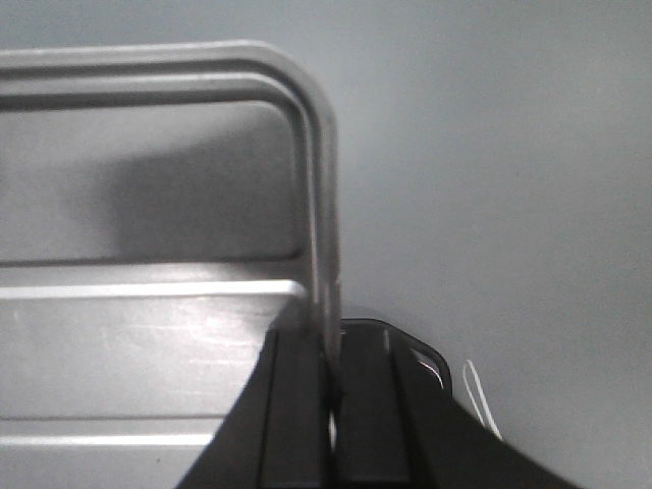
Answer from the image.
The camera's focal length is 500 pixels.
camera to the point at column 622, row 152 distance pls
100 cm from the camera.
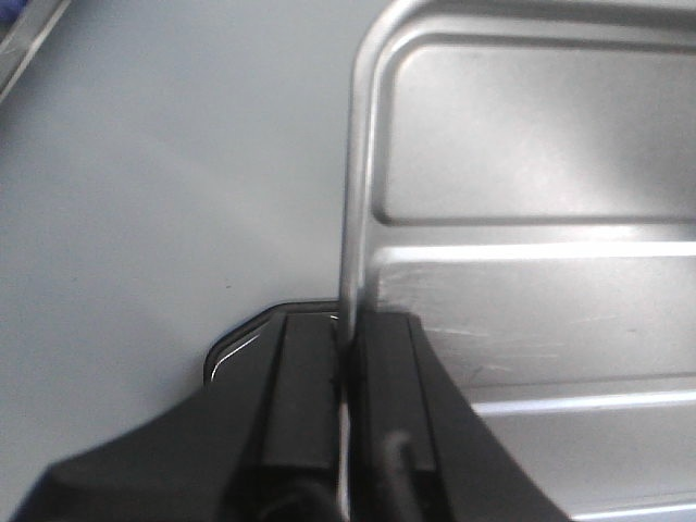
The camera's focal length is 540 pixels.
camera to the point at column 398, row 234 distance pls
14 cm from the camera.
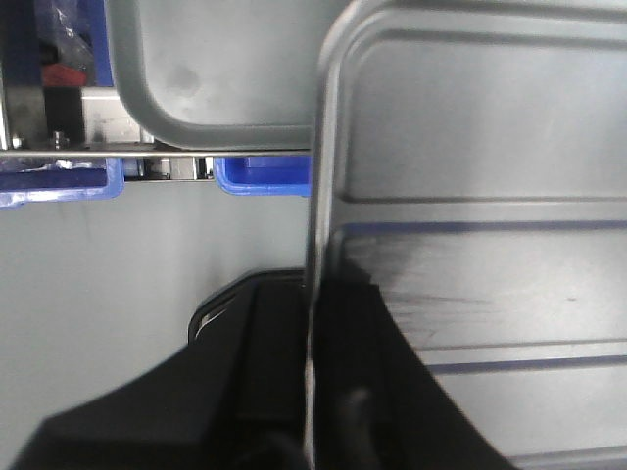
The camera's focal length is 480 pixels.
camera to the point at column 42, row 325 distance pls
105 cm from the camera.
